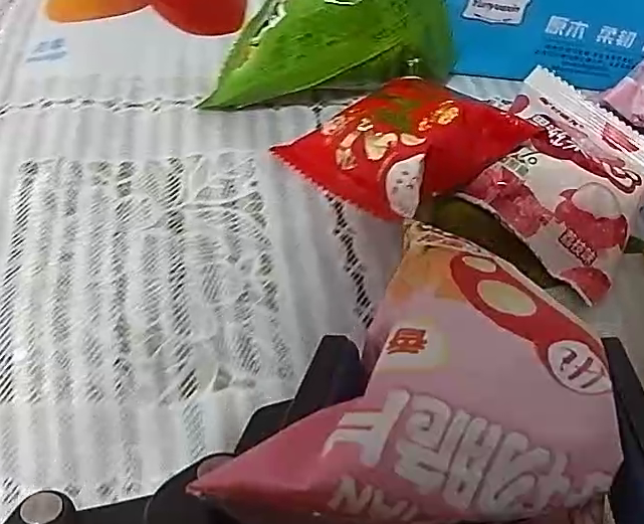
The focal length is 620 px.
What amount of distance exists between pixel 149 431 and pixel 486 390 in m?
0.092

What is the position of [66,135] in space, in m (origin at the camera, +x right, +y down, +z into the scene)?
(-0.083, -0.037, 0.184)

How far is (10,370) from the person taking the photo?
0.467 ft

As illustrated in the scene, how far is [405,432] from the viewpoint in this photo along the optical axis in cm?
7.2

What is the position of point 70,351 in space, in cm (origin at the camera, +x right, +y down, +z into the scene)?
(-6.5, 2.3, 14.7)

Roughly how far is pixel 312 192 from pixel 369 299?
0.039 m

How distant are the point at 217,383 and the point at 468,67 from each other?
0.483ft

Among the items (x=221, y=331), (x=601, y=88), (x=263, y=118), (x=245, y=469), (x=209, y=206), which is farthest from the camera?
(x=601, y=88)

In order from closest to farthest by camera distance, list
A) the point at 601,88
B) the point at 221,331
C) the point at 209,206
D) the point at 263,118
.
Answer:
1. the point at 221,331
2. the point at 209,206
3. the point at 263,118
4. the point at 601,88

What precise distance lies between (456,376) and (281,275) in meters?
0.093

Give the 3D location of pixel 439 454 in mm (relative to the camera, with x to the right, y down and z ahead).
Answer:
(13, 23, 72)

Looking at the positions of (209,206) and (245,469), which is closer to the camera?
(245,469)

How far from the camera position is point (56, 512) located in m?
0.076

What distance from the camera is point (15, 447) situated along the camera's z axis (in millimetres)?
133

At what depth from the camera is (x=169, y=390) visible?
14.6 centimetres

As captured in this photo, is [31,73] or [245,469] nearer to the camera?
[245,469]

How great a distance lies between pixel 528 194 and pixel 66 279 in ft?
0.443

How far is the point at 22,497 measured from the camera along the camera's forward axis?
0.127 meters

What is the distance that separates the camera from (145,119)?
0.192 m

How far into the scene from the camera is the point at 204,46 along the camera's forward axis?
0.214m

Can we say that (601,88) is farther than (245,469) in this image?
Yes

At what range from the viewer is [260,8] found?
231 mm

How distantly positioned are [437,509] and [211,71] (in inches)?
6.89
